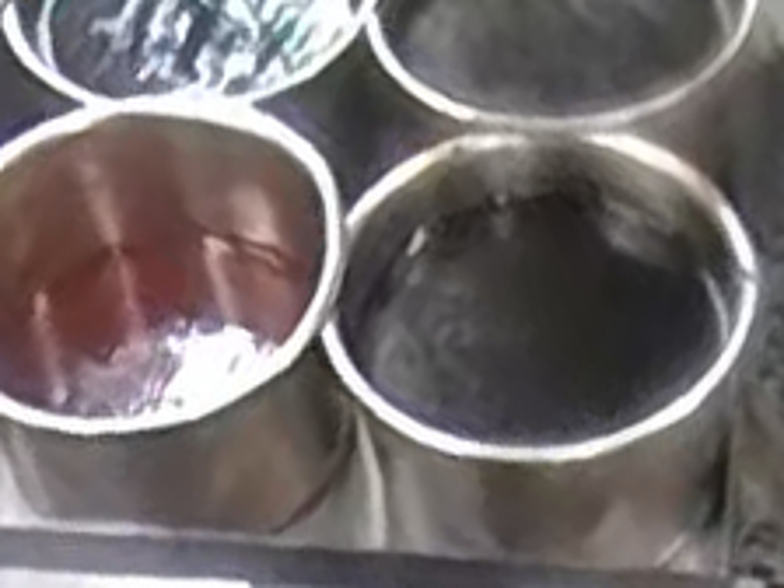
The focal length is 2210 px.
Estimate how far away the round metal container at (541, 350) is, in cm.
83.6
